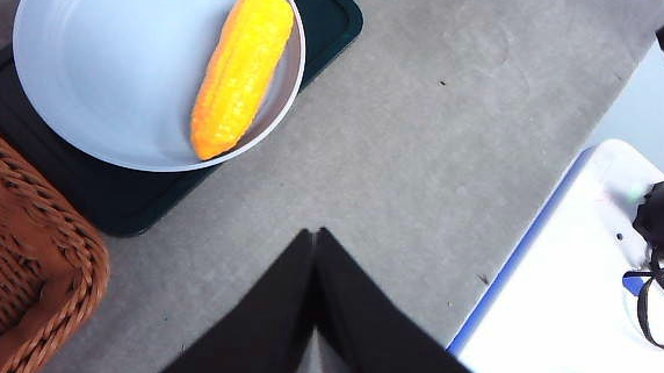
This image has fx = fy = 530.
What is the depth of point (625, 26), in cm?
53.3
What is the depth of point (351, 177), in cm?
41.1
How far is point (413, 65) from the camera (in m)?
0.460
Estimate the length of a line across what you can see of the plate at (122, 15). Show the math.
True size: about 19.9 cm
Edge pixels: (13, 45), (304, 45)
Size in the image = 304 - 13 = 291 px
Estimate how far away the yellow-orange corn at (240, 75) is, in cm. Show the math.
True size: about 4.4 cm
Edge pixels: (209, 63), (266, 86)
Size in the image = sqrt((266 - 209)^2 + (86 - 63)^2) = 61 px
Depth = focal length * true size / size in the image = 530 * 4.4 / 61 = 38.2 cm
